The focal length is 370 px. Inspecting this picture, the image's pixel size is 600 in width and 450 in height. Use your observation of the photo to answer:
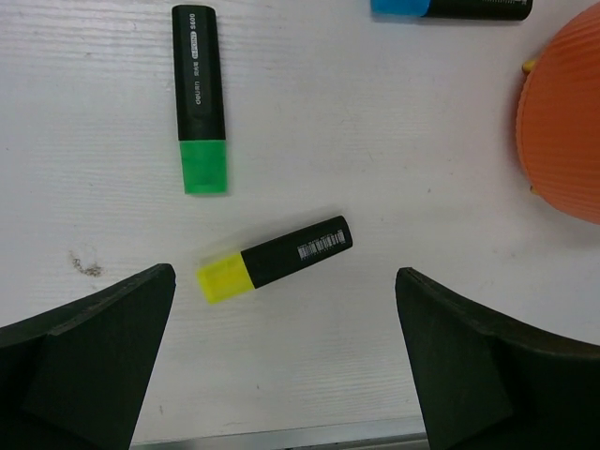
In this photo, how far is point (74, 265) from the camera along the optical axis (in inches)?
9.14

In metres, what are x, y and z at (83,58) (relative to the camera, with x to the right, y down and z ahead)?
(-0.120, -0.098, 0.205)

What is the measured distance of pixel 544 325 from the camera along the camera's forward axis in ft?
1.009

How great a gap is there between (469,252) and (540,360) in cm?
23.6

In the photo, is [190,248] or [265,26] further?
[190,248]

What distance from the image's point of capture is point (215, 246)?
24.4cm

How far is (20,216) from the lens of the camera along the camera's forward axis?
0.219 meters

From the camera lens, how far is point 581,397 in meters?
0.053

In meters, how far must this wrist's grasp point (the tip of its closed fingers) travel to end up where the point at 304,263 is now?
0.095

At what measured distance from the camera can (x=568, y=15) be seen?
245 millimetres

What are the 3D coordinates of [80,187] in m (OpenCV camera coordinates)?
(-0.132, -0.026, 0.221)

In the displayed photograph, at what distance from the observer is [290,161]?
23.9 centimetres

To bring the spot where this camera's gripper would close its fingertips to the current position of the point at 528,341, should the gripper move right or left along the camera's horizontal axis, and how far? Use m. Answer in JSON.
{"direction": "right", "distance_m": 0.052}

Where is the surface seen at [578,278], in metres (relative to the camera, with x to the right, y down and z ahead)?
(0.235, 0.040, 0.302)

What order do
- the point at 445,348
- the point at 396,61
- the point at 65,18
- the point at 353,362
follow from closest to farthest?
1. the point at 445,348
2. the point at 65,18
3. the point at 396,61
4. the point at 353,362

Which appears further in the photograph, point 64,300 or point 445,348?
point 64,300

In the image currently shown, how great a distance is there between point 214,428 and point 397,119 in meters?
0.264

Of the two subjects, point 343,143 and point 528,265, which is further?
point 528,265

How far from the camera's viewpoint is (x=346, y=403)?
0.964ft

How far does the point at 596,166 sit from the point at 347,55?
5.95 inches

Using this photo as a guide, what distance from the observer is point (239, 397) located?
0.276 meters

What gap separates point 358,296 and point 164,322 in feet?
0.533

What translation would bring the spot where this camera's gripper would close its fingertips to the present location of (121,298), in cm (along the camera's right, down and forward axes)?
(-4.6, 0.3, -4.3)

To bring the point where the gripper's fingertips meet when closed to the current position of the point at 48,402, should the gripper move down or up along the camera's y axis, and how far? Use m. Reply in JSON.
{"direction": "down", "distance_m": 0.019}

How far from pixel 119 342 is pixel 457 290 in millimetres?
252

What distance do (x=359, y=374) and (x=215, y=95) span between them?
0.229m

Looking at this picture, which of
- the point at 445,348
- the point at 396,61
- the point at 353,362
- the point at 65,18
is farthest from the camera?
the point at 353,362
